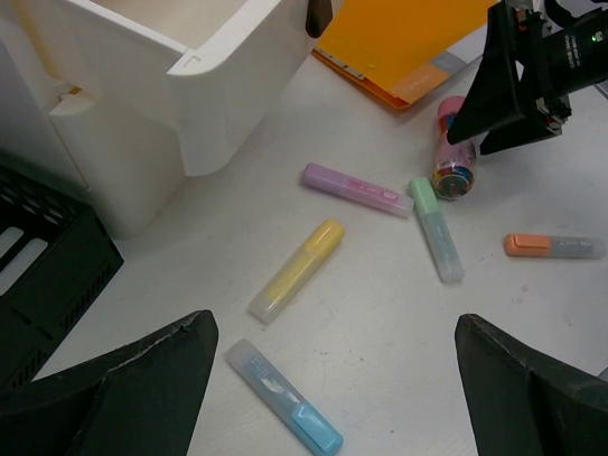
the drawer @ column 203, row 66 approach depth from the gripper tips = 0.122 metres
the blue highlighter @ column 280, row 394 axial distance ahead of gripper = 0.065 metres
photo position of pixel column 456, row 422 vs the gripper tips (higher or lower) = lower
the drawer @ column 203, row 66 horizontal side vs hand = left
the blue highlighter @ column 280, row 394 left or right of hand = left
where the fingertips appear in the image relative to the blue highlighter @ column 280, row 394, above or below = above
